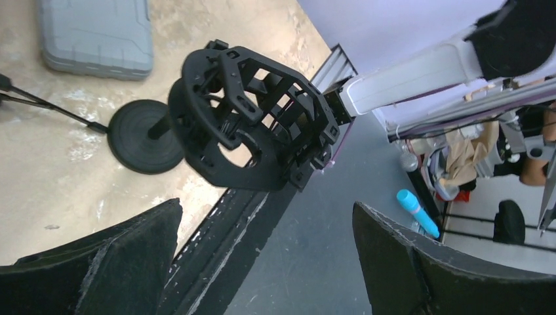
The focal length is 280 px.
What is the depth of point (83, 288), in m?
0.072
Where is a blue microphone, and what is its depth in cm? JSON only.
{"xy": [408, 200], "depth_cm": 75.6}
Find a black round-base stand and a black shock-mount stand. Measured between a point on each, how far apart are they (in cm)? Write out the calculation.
Black round-base stand: pixel (145, 147), depth ≈ 39.2 cm
Black shock-mount stand: pixel (288, 146), depth ≈ 20.2 cm
Offset across the image ≈ 19.5 cm
Depth offset = 39.2 - 20.2 = 19.0 cm
Total distance = √(offset across the image² + depth offset²) = √(19.5² + 19.0²) = 27.2 cm
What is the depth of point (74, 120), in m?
0.354
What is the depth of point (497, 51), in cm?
31.6
